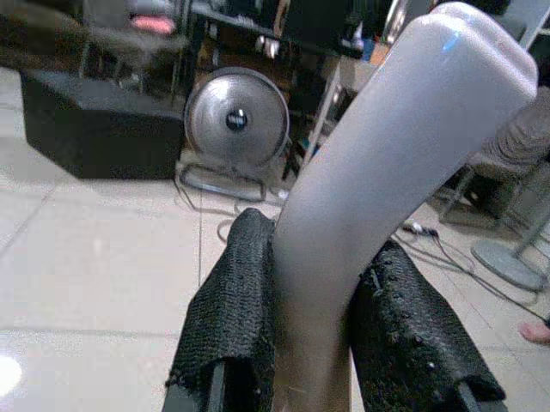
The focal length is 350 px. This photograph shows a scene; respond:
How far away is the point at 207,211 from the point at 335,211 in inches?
49.59

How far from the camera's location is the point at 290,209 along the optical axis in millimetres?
76

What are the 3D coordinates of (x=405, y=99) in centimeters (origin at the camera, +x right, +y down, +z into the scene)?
(2.3, -1.9, 6.2)

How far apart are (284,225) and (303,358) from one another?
31mm

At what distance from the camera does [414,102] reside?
62 millimetres

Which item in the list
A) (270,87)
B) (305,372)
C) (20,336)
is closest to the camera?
(305,372)

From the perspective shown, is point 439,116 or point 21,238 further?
point 21,238

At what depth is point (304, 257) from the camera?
7.1 cm

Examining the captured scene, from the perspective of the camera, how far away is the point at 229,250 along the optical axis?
2.88 inches

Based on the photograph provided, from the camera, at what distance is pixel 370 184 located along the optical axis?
2.56 inches

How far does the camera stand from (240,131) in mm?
1374

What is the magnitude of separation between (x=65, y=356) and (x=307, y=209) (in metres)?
0.857

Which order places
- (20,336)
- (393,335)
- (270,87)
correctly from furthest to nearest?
(270,87)
(20,336)
(393,335)

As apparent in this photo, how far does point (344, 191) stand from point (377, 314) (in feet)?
0.076

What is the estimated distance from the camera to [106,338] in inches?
30.76

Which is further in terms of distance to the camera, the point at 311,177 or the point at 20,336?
the point at 20,336

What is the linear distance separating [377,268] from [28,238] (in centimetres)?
112.7

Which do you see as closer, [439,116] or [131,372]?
[439,116]

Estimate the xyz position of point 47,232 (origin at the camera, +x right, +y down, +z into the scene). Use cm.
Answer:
(-65.3, 8.1, 98.4)

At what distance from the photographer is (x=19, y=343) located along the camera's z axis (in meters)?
0.722

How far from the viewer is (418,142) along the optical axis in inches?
2.45

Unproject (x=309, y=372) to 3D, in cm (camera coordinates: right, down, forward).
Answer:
(0.8, 3.9, 7.9)
